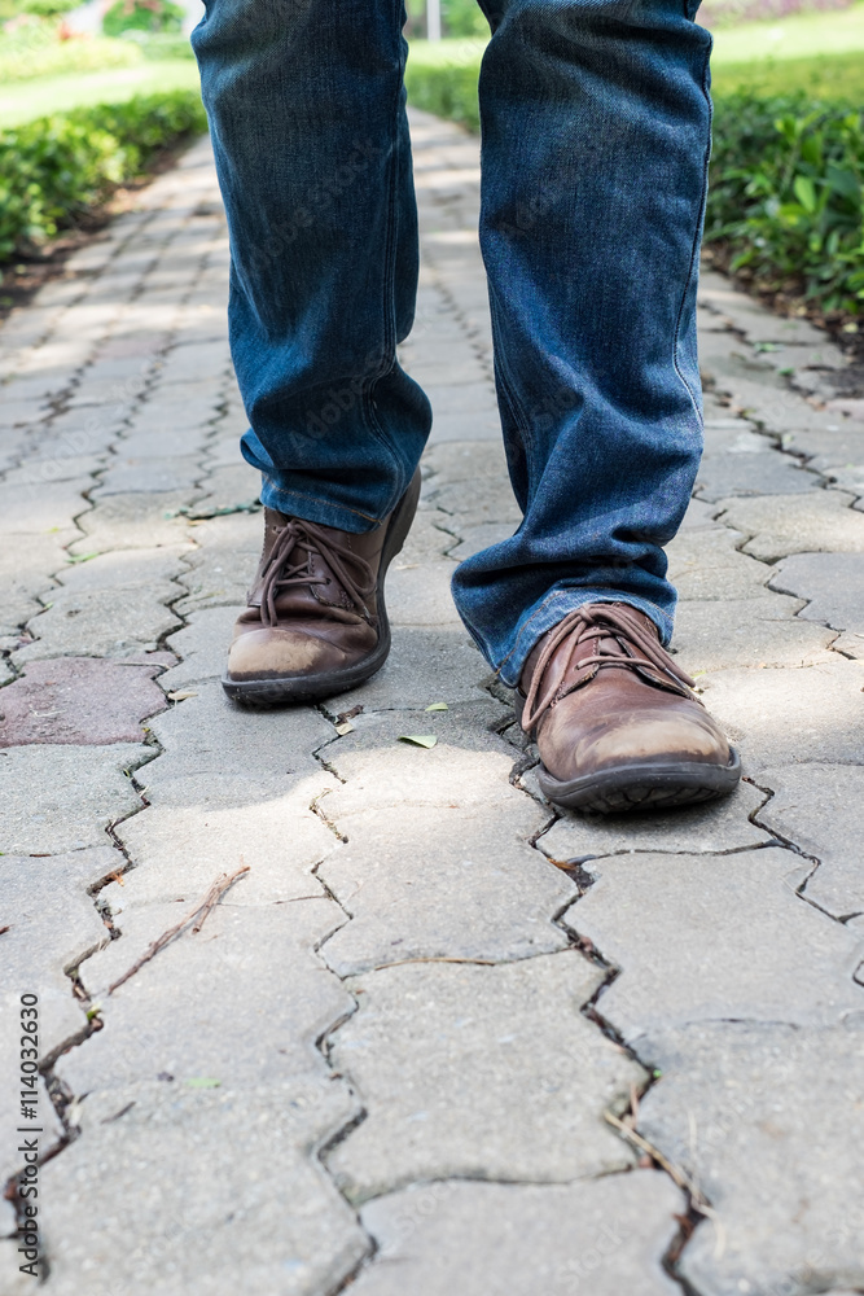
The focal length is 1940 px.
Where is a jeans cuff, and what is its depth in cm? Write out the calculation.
Location: (558, 613)
Edges: (496, 665), (654, 603)
Span in pixels = √((654 - 496)² + (665 - 603)²) = 170 px
Physical span ≈ 10.7 cm
Distance from the camera = focal length · physical span / span in pixels = 1940 · 10.7 / 170 = 122.1 cm
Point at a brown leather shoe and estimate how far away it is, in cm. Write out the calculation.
Location: (315, 609)
Edges: (253, 705), (419, 472)
Span in pixels = √((419 - 253)² + (705 - 472)²) = 286 px
Physical span ≈ 19.9 cm
Distance from the camera = focal length · physical span / span in pixels = 1940 · 19.9 / 286 = 135.0 cm
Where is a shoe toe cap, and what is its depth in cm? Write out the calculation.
Location: (281, 655)
Edges: (228, 655), (345, 653)
Span in pixels = √((345 - 228)² + (655 - 653)²) = 117 px
Physical span ≈ 7.9 cm
Distance from the camera = focal length · physical span / span in pixels = 1940 · 7.9 / 117 = 131.0 cm
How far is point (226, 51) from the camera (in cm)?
121.0
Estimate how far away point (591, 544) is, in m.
1.200
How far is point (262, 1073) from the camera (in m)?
0.966
